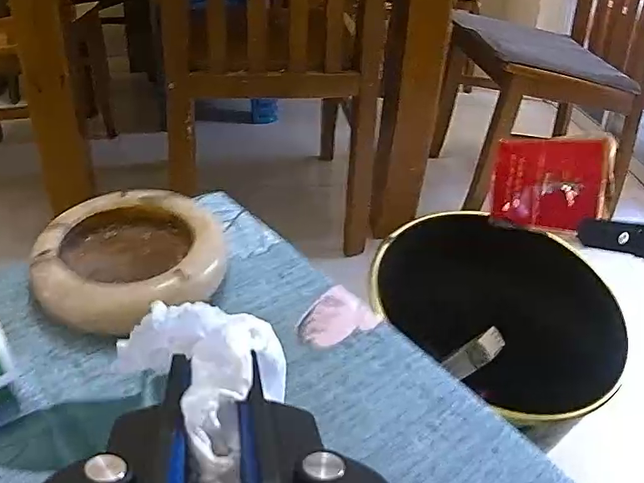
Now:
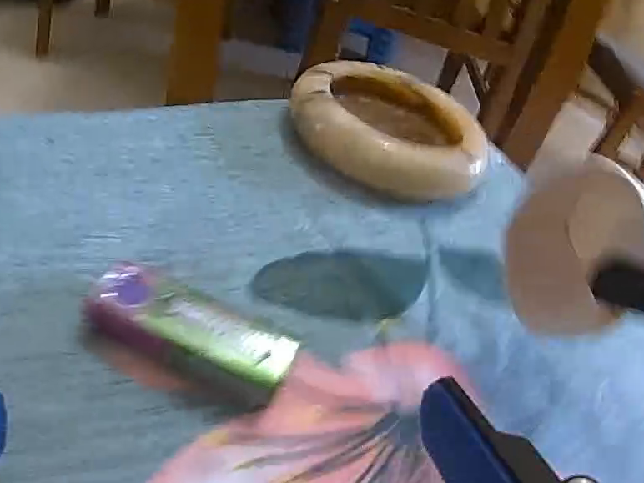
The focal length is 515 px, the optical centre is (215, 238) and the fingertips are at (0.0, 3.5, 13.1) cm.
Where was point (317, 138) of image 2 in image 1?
[45, 301]
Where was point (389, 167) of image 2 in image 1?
[96, 312]
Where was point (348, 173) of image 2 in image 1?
[73, 325]
